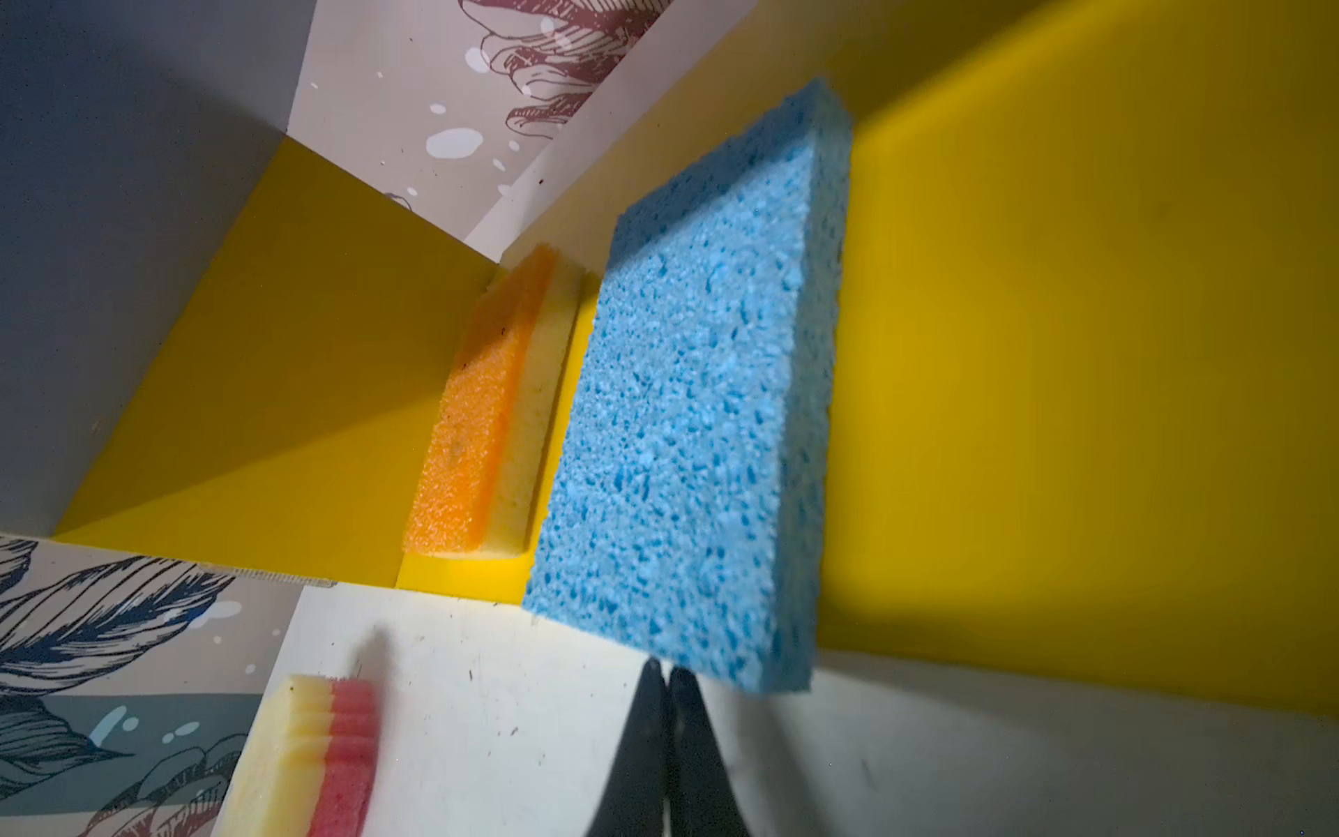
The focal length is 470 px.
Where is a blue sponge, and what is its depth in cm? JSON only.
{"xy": [696, 405], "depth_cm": 9.9}
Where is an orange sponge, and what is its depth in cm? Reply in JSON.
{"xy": [471, 434], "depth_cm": 17.6}
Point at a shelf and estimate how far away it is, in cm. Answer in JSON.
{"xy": [1086, 363], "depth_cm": 6.7}
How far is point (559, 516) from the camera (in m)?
0.12
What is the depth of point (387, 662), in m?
0.25
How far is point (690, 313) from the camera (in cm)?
11.1
